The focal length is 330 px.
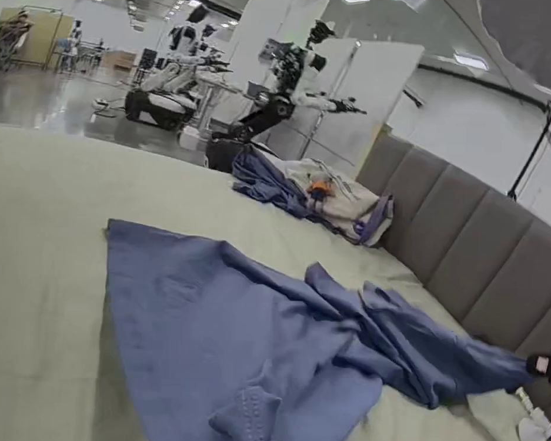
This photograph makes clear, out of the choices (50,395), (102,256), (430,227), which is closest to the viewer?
(50,395)

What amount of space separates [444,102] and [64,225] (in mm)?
9267

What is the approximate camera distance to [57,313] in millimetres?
258

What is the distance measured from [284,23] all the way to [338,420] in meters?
6.31

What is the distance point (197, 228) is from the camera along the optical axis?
1.853ft

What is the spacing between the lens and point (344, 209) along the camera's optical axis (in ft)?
3.25

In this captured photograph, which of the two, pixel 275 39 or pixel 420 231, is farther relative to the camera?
pixel 275 39

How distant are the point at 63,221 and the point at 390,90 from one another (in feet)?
9.37

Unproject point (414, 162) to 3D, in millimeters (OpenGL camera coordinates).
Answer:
(445, 204, -1029)

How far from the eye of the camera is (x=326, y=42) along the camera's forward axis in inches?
149.87

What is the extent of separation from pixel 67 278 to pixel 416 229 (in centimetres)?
92.4

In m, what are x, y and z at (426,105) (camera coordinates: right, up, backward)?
(3.963, 3.237, -8.252)

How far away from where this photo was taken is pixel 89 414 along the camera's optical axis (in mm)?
186

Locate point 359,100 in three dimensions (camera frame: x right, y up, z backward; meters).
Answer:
(0.783, 1.165, -3.053)

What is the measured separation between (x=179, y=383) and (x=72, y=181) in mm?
467

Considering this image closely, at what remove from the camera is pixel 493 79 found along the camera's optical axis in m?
6.33

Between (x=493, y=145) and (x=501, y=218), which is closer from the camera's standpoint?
(x=501, y=218)

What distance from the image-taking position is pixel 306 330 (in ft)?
1.32

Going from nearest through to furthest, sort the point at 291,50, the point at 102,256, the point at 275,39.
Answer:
the point at 102,256
the point at 291,50
the point at 275,39

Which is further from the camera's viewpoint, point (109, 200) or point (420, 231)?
point (420, 231)

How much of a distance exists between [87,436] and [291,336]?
0.823 feet

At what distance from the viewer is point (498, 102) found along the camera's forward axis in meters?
6.52

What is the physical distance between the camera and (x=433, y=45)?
24.164 ft
